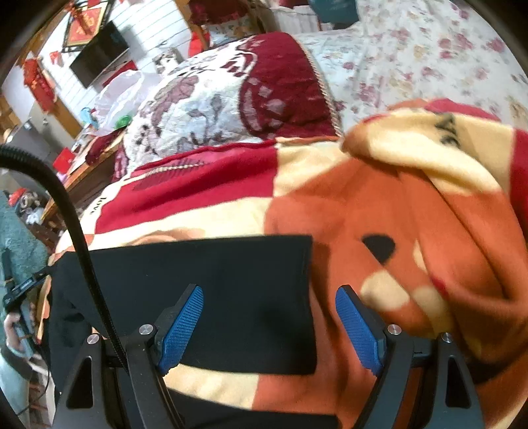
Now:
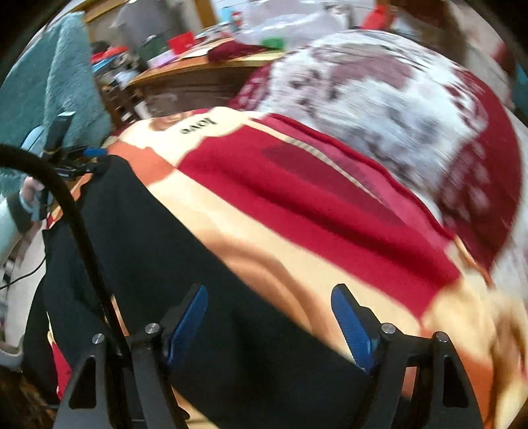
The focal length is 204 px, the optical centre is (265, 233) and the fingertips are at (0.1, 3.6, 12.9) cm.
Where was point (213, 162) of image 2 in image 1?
[112, 214]
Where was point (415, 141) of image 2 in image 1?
[213, 115]
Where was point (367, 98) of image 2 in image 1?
[175, 117]
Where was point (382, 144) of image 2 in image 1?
[196, 135]
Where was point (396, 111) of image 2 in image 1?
[194, 110]
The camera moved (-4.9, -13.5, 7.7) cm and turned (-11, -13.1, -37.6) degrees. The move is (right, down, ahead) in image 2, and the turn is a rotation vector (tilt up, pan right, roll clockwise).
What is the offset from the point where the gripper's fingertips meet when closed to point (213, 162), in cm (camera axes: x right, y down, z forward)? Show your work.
In image 1: (112, 214)
Lens distortion: too large to triangulate
Estimated depth ≈ 21.6 cm
Right of the camera ≈ -5.9 cm
Down from the camera ≈ -8.1 cm
From the fingertips = (right, down, depth) - fingertips = (-5.9, -8.1, 21.6) - (0.1, 3.6, 12.9) = (-6.0, -11.7, 8.7) cm
Between the fingers? no
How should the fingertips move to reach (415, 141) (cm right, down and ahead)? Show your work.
In image 1: (213, 115)
Lens distortion: large, but it has little effect on this depth
With the camera's turn undone = (213, 115) rotated by (11, 13.1, 37.6) degrees = (363, 63)
Parallax in y = 63 - 141 = -78 px
Pixels from centre = 63 - 233 = -170 px
Depth = (focal length × move down - pixels from centre × move ahead) / parallax = (204 × (-13.5) - (-170) × 7.7) / (-78) = (-2754 - (-1309)) / (-78) = -1445 / (-78) = 18.5 cm
Right of the camera ≈ 19.0 cm
Down from the camera ≈ -11.7 cm
From the fingertips = (right, down, depth) - fingertips = (19.0, -11.7, 18.5) - (0.1, 3.6, 12.9) = (18.9, -15.3, 5.6) cm
Between the fingers? no
